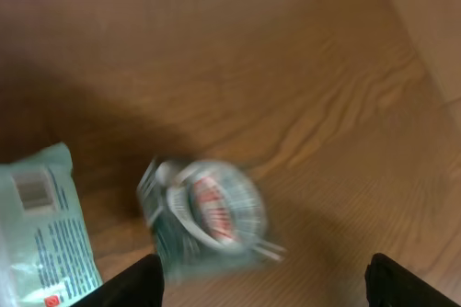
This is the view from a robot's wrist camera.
To sit at the horizontal centre of the frame, the barcode should move right.
The green packet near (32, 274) is the target; the vertical direction the barcode needs to travel in the image is down.
Horizontally, the green packet falls on this side of the gripper in the photo: left
